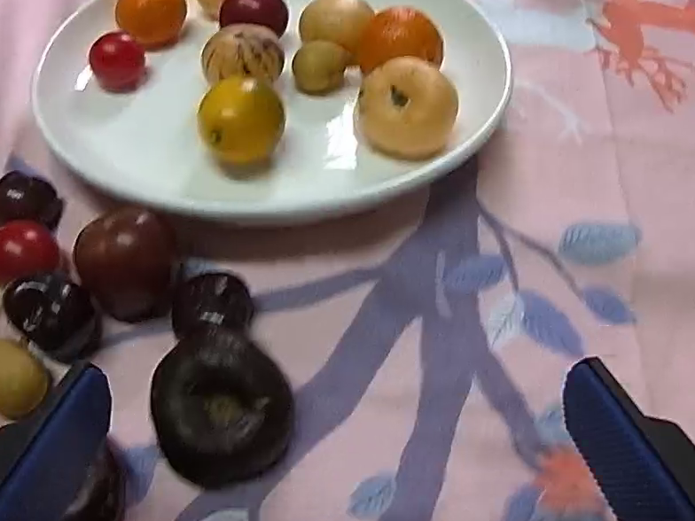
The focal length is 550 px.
Is the measured width of the yellow fruit at pixel <241, 119> above 23 mm? Yes.
Which way does the brown-red fruit at pixel <125, 260> need to move, left or right, to be horizontally centred in the photo? Right.
The dark plum: which way does the small red fruit at pixel <117, 60> have to move to get there, right or left? Right.
Which direction, right or left, gets the tan pear over to the red tomato at pixel <23, 251>? Left.
When the yellow fruit at pixel <241, 119> is moved to the white plate at pixel <135, 163>, does it go right or left in the photo? Left.
Measured from the camera, is the dark plum farther or closer than the small red fruit at pixel <117, 60>? Closer.
For the yellow fruit at pixel <241, 119> to reach the brown-red fruit at pixel <125, 260>, which vertical direction in the image does it need to move? Down.
To put the tan pear at the brown-red fruit at pixel <125, 260>, which way in the frame must it move? Answer with up or down. Down.
